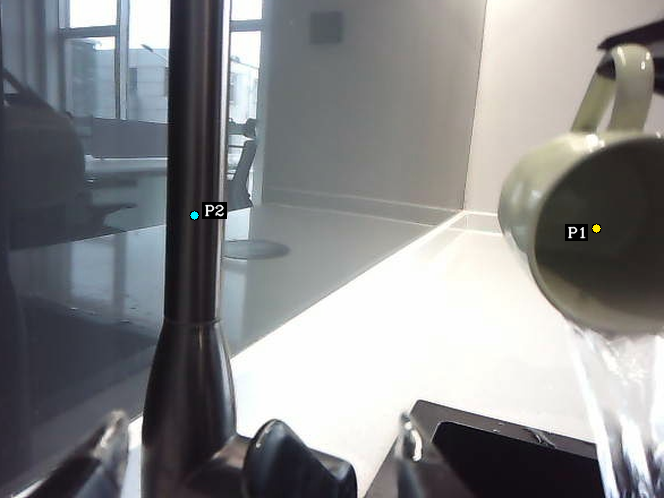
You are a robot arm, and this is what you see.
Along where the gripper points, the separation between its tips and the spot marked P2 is 109 mm.
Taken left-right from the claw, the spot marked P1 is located 165 mm right.
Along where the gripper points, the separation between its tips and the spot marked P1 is 186 mm.
